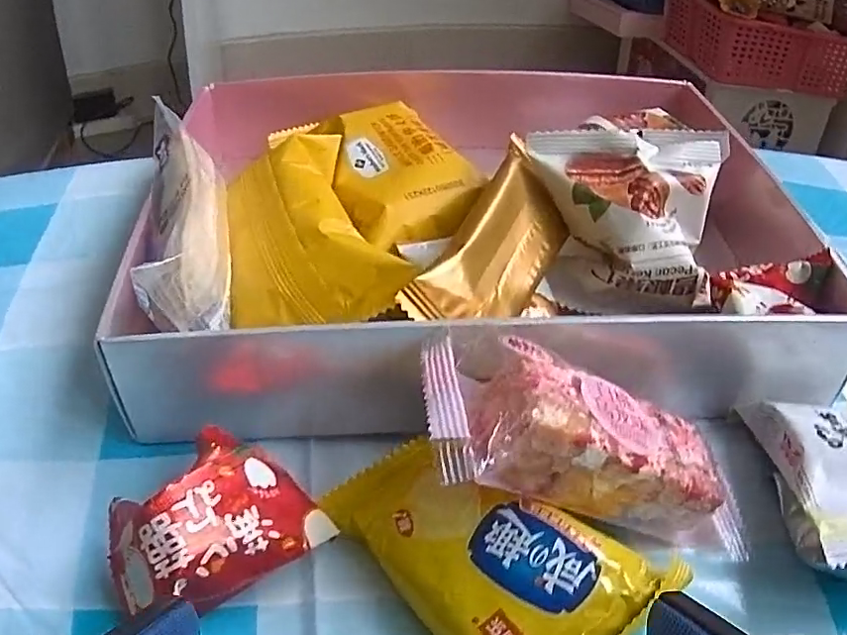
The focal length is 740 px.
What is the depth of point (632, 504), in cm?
18.9
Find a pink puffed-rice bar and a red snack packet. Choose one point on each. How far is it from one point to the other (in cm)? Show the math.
Pink puffed-rice bar: pixel (559, 434), depth ≈ 17.4 cm
Red snack packet: pixel (234, 519), depth ≈ 18.5 cm
Difference across the image ≈ 8.4 cm
Depth difference = 18.5 - 17.4 = 1.1 cm
Straight-line distance = √(difference across the image² + depth difference²) = √(8.4² + 1.1²) = 8.5 cm
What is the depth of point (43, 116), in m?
0.878
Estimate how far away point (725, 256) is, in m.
0.311
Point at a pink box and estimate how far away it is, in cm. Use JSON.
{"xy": [300, 380], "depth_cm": 21.8}
